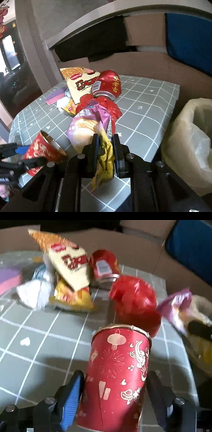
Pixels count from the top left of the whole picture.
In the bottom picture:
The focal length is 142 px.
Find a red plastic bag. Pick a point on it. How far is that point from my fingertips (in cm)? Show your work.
Where the fingertips would meet: pixel (114, 372), depth ≈ 13.1 cm
Red plastic bag: pixel (134, 300), depth ≈ 18.3 cm
Forward = object depth − fingertip depth = 18.3 − 13.1 = 5.2 cm
Right of the fingertips ≈ 2.7 cm
Down from the fingertips ≈ -8.2 cm
Total distance = √(forward² + right² + down²) = √(5.2² + 2.7² + (-8.2)²) = 10.1 cm
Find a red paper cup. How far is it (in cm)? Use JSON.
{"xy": [118, 378], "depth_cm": 9.1}
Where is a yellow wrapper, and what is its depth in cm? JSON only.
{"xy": [72, 298], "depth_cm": 21.6}
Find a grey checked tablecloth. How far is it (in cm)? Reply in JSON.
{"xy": [10, 341], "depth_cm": 15.7}
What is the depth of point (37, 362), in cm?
15.4
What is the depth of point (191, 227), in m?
0.302
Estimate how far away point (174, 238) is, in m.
0.343
